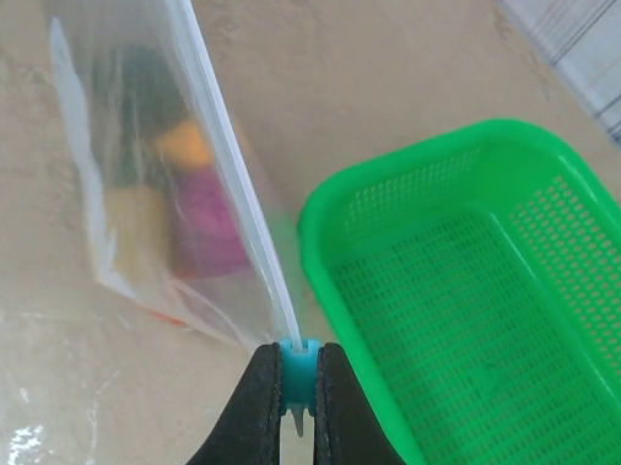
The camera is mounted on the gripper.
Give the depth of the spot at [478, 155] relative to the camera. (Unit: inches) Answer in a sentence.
From the lens, the spot at [478, 155] is about 16.9 in away.

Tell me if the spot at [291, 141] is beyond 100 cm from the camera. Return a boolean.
False

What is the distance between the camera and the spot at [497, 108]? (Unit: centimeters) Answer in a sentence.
Seen from the camera, the spot at [497, 108] lies at a depth of 55.8 cm.

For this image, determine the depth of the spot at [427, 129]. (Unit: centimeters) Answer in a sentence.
Along the camera's viewing axis, the spot at [427, 129] is 52.6 cm out.

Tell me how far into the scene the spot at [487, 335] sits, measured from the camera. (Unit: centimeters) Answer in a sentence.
The z-distance from the camera to the spot at [487, 335] is 43.9 cm.

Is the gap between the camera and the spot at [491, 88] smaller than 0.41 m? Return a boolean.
False

